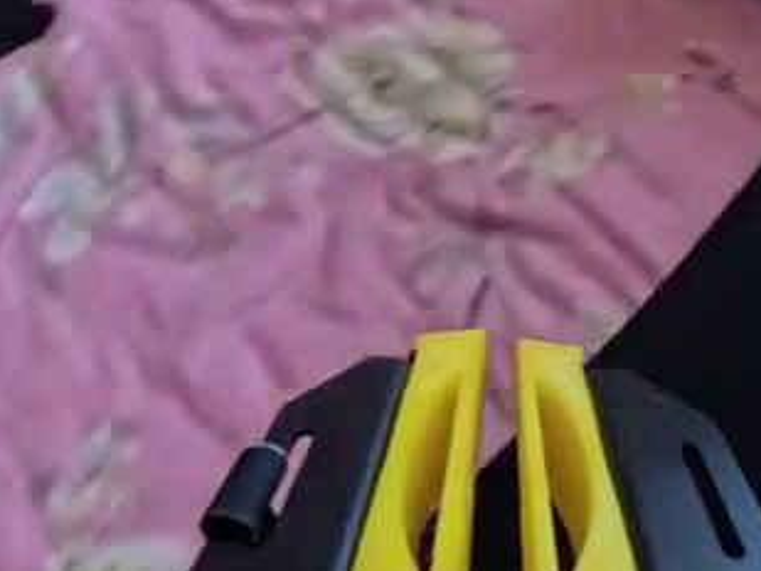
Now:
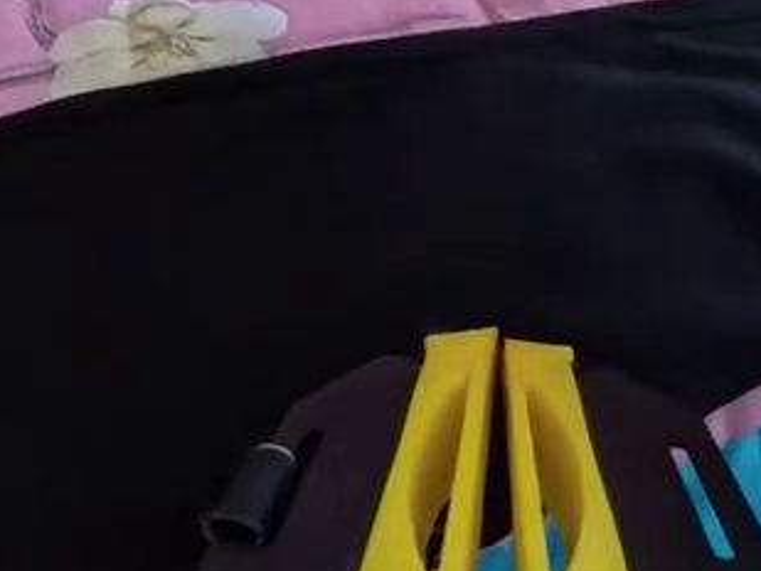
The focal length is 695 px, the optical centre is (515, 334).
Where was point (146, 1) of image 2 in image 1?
[69, 556]
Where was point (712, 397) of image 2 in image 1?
out of view
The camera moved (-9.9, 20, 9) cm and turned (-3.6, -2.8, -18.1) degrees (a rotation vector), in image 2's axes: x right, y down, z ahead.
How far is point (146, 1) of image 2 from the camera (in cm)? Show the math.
In image 1: (69, 556)
Lens distortion: too large to triangulate
Depth: about 31.0 cm
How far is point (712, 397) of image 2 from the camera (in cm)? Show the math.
In image 1: out of view, so can't triangulate
Depth: about 29.0 cm
